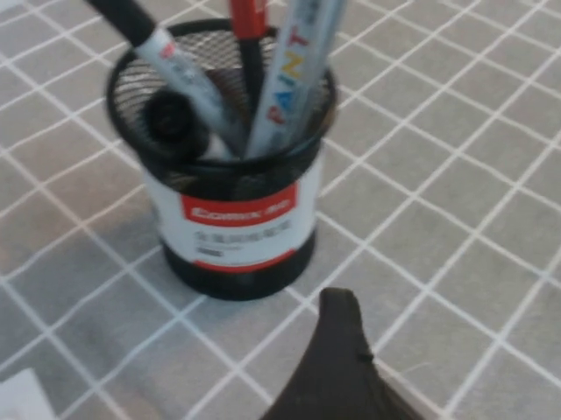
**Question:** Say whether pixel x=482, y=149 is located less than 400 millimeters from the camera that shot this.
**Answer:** Yep

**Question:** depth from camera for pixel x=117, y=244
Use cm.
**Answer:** It's roughly 28.7 centimeters from the lens.

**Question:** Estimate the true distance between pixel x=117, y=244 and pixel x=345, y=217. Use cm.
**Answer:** That's roughly 12.6 centimeters.

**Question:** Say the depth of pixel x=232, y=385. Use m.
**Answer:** It's roughly 0.240 meters from the lens.

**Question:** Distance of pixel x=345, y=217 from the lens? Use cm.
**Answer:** Somewhere near 29.8 centimeters.

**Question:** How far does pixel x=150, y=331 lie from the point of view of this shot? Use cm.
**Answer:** Looks like 25.6 centimeters.

